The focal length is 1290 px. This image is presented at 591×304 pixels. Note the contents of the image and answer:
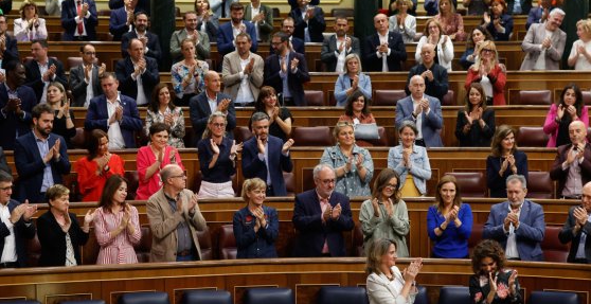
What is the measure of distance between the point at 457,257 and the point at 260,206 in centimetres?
133

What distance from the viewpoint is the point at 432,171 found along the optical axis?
9861mm

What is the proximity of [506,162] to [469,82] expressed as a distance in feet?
6.40

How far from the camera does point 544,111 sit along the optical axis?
35.3 feet

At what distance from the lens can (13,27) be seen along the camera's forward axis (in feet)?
44.1

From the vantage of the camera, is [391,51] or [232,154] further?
[391,51]

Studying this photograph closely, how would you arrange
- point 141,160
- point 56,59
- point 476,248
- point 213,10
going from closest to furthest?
point 476,248 < point 141,160 < point 56,59 < point 213,10

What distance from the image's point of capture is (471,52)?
11.7 m

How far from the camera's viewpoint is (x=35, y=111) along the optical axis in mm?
9105

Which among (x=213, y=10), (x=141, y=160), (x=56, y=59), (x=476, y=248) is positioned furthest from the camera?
(x=213, y=10)

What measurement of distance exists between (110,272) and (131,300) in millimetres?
247

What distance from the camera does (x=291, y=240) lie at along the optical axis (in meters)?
8.82

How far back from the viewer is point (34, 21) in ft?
40.6

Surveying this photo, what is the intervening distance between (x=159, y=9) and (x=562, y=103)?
171 inches

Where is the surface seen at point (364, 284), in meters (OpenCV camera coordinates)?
(0.44, 0.83, 8.10)

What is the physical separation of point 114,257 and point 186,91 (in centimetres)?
302

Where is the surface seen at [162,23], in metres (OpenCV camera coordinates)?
(-1.28, -1.23, 12.37)

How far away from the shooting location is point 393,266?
7.46 meters

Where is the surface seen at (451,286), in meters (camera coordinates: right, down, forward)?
(0.97, 0.83, 7.94)

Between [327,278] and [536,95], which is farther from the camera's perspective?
[536,95]

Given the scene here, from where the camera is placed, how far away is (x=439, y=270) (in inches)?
316

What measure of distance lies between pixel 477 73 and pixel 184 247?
3.76 m

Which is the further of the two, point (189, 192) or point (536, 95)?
point (536, 95)
